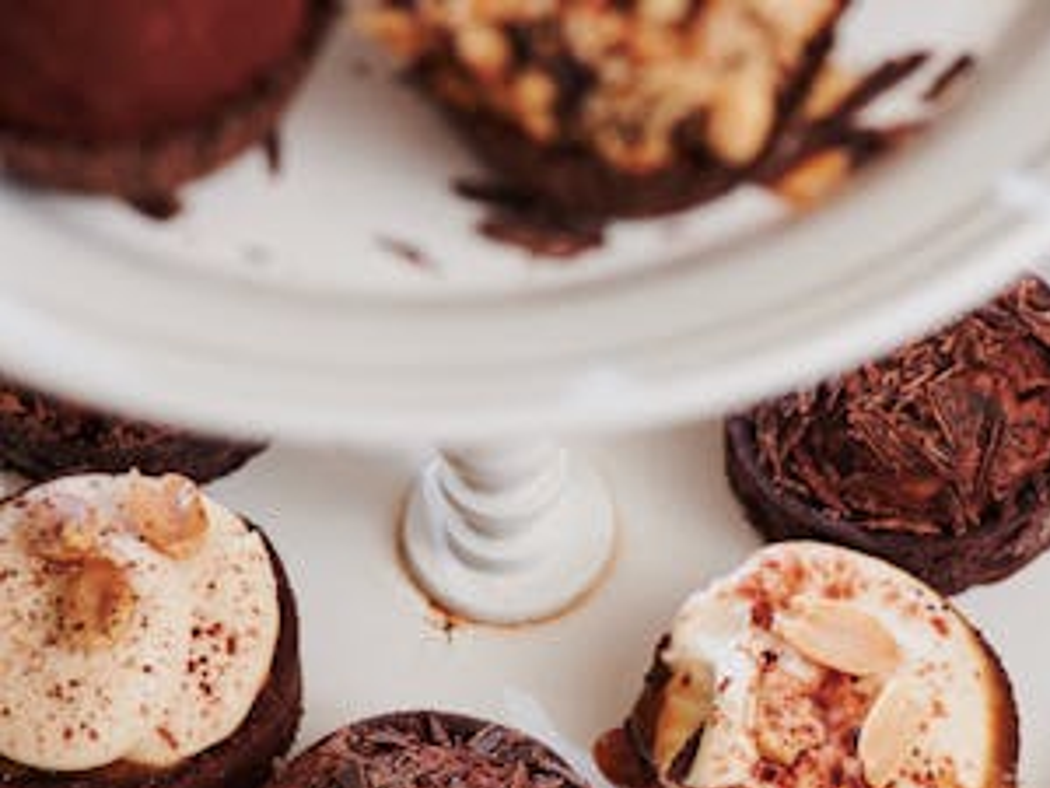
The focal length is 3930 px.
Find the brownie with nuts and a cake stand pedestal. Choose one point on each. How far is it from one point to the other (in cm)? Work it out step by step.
Brownie with nuts: pixel (820, 754), depth ≈ 65.2 cm
Cake stand pedestal: pixel (509, 530), depth ≈ 67.4 cm
Gap in the image plane ≈ 6.5 cm
Depth gap = 67.4 - 65.2 = 2.2 cm
Distance = √(gap in the image plane² + depth gap²) = √(6.5² + 2.2²) = 6.9 cm
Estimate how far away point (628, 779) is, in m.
0.672
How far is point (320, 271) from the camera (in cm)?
52.2
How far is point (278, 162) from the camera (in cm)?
53.2
